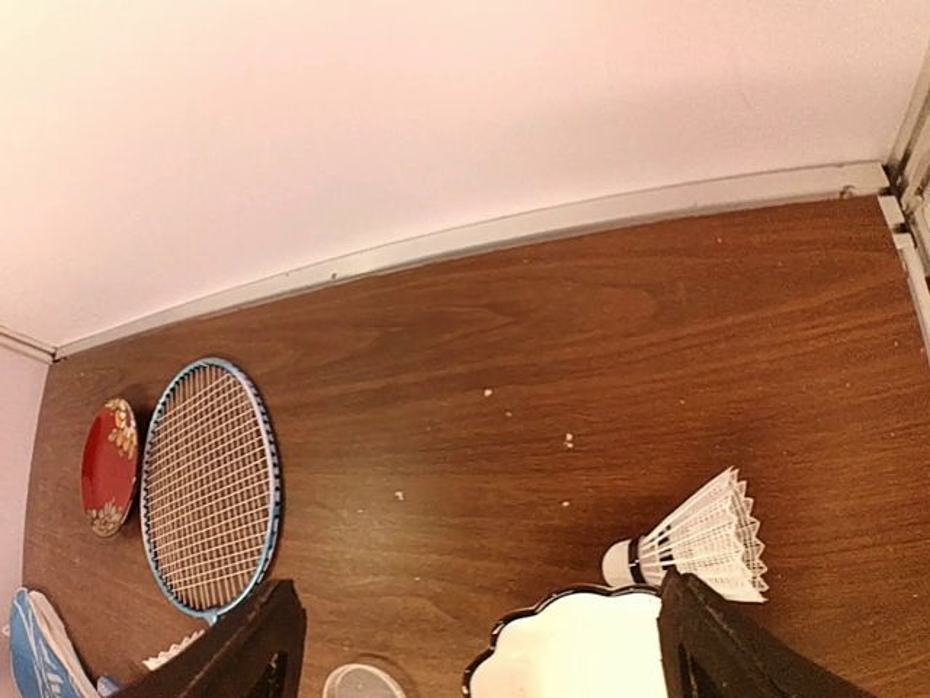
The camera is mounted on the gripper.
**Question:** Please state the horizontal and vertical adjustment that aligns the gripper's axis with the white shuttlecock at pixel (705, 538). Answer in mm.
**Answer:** right 97 / down 61

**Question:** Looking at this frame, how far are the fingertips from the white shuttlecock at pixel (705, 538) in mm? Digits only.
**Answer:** 135

